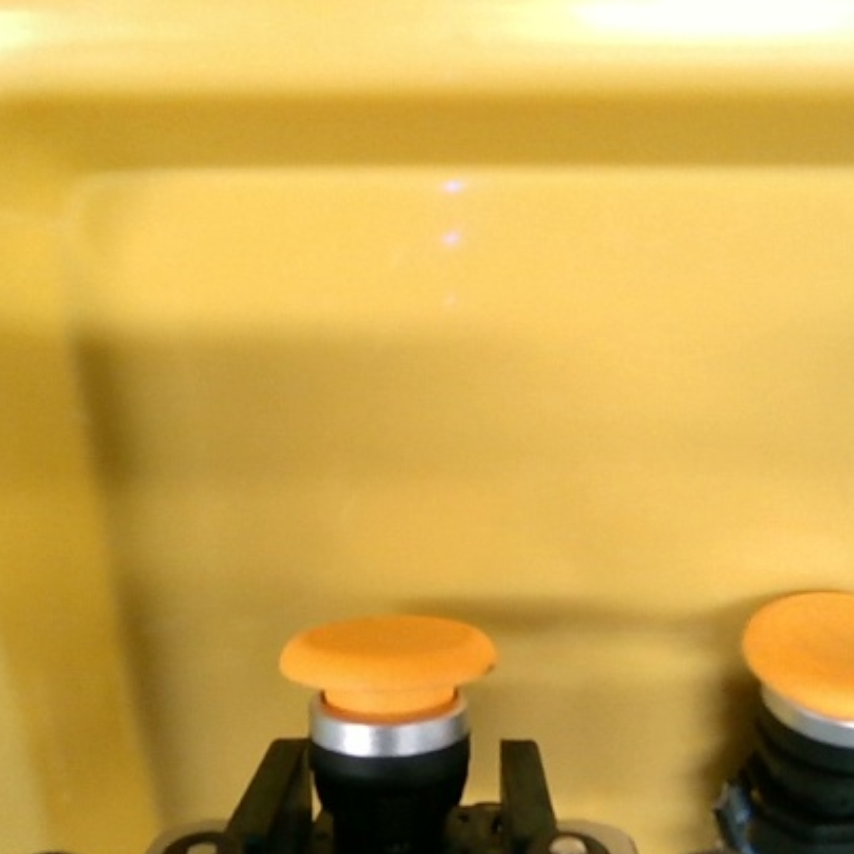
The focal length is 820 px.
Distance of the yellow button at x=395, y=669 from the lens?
13.6 centimeters
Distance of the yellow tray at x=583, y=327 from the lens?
15.8 centimeters
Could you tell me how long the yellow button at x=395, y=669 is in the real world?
3.6 centimeters
